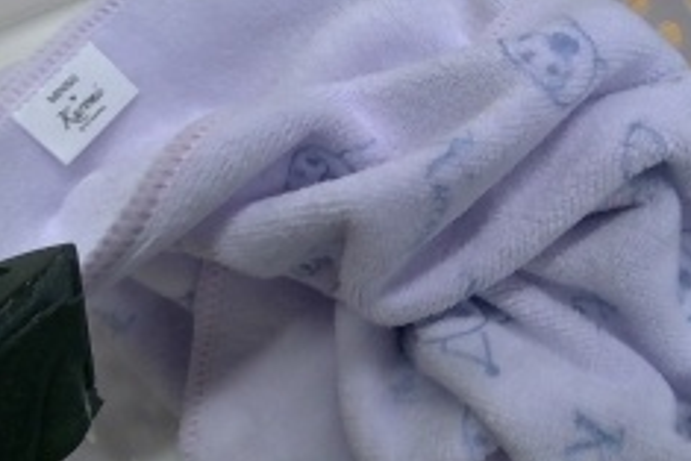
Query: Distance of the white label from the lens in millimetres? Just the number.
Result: 165
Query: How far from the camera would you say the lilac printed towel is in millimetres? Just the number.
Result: 117
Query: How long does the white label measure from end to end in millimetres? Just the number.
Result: 28
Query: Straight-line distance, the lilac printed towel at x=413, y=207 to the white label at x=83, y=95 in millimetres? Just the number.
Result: 99
